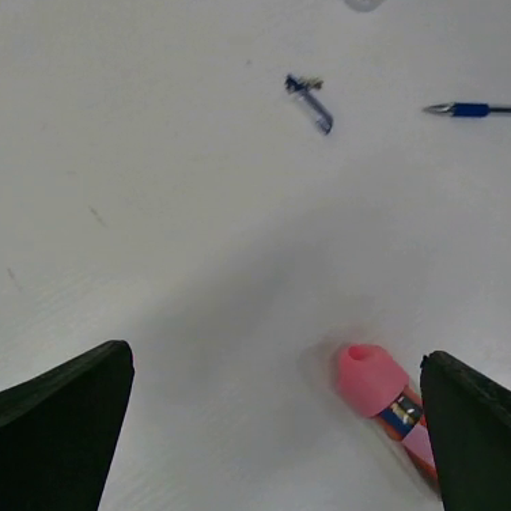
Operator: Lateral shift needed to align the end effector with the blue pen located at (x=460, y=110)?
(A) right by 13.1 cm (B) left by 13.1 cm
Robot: (A)
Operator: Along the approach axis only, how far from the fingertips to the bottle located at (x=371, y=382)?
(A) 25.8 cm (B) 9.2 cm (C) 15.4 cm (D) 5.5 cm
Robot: (B)
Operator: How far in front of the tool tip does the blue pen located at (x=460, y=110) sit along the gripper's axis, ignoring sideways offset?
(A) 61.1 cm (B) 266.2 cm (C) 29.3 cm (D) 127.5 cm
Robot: (C)
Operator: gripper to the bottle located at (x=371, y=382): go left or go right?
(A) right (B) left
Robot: (A)
